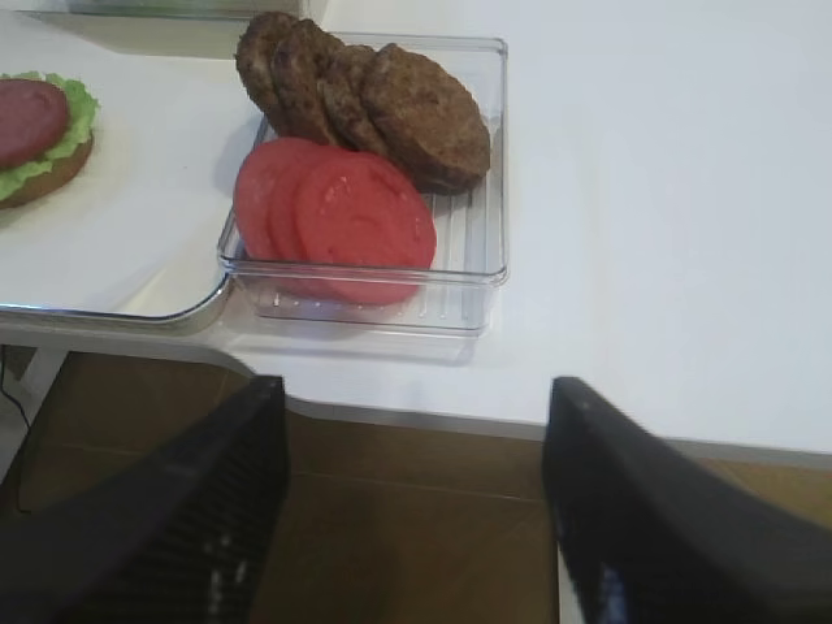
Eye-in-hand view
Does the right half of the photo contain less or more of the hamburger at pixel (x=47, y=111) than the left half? less
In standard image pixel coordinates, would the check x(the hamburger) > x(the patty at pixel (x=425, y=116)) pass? no
